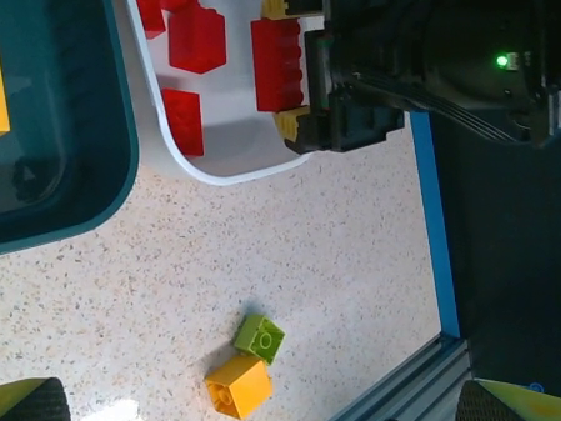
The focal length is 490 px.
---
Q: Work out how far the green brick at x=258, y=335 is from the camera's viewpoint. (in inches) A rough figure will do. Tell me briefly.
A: 16 in or so.
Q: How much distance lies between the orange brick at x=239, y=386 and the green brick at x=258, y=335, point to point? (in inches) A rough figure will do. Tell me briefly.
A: Somewhere around 2 in.
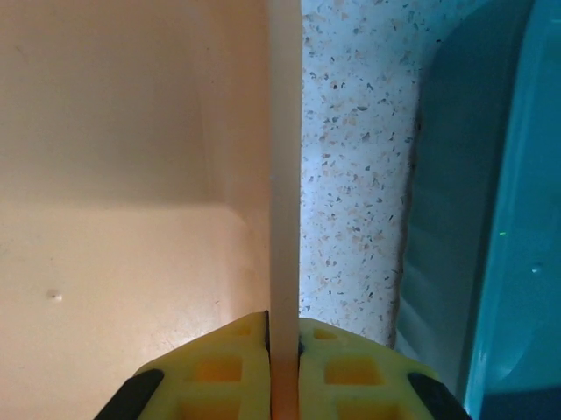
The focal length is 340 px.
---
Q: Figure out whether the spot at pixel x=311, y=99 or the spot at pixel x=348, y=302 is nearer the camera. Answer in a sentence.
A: I'd say the spot at pixel x=311, y=99.
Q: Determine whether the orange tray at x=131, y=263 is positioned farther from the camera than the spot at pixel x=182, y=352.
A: yes
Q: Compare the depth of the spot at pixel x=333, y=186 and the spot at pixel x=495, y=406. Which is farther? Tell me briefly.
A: The spot at pixel x=495, y=406, I'd say.
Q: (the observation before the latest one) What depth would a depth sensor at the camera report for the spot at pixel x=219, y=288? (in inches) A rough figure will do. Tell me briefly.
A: 16 in from the camera.
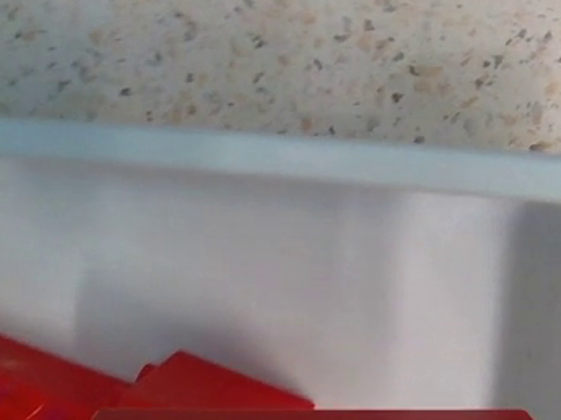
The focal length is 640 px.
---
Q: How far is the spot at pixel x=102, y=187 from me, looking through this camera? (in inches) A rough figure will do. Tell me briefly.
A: Approximately 6 in.
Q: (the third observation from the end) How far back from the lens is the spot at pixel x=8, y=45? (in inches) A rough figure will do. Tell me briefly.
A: Estimated at 12 in.
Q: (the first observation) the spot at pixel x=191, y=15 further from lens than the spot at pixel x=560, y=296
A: no
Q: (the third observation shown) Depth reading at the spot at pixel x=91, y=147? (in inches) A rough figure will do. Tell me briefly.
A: 4 in.
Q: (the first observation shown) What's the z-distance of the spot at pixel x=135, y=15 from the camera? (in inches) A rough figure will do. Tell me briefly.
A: Around 11 in.
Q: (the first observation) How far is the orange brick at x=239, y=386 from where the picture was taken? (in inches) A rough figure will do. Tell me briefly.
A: Roughly 15 in.
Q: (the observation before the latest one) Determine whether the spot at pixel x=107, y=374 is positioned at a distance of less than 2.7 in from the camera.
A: no
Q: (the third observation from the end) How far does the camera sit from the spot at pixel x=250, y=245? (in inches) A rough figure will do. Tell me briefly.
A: 17 in from the camera.
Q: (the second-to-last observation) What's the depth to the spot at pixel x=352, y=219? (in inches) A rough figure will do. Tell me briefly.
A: Around 6 in.
